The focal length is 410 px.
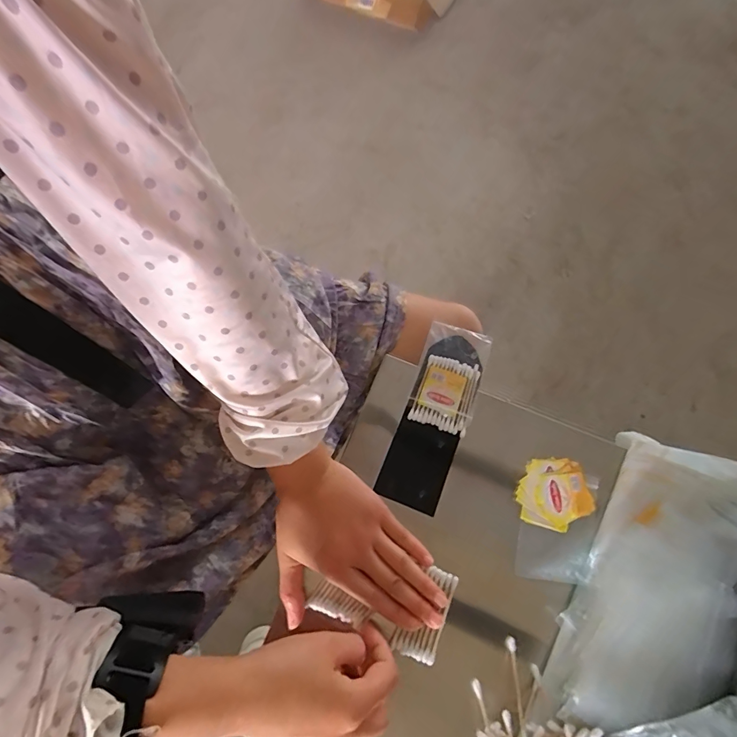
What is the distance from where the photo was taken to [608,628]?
0.33m

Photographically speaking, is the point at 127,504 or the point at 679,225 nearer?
the point at 127,504

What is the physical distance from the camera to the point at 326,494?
1.120 ft

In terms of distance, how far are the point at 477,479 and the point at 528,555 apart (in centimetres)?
231.2

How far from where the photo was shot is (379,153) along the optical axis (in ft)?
3.92

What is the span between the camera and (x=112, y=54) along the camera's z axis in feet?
0.53

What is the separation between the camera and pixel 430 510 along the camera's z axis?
0.38 meters

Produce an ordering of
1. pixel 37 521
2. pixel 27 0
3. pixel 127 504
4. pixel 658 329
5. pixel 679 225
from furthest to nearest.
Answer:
1. pixel 679 225
2. pixel 658 329
3. pixel 127 504
4. pixel 37 521
5. pixel 27 0

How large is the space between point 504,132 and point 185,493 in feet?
4.65

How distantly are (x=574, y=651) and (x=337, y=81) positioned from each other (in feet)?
6.62

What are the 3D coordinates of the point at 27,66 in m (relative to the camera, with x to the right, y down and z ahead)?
(-0.121, -0.107, 0.143)

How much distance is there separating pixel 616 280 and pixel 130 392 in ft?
3.77

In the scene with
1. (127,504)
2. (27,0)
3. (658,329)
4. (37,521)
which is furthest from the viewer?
(658,329)

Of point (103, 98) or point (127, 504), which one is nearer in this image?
point (103, 98)

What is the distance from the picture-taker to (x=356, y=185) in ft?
3.67

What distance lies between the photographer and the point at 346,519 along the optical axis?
340 mm

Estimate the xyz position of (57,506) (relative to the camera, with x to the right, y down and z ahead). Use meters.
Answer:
(-0.260, 0.116, 0.331)

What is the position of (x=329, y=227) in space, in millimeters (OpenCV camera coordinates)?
(-108, -382, 1106)

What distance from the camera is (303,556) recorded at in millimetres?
341

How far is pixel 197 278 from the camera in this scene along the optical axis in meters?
0.21

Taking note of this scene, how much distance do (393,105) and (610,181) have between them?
0.76m

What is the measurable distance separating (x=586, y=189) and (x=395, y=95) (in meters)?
0.75

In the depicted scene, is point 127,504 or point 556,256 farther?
point 556,256
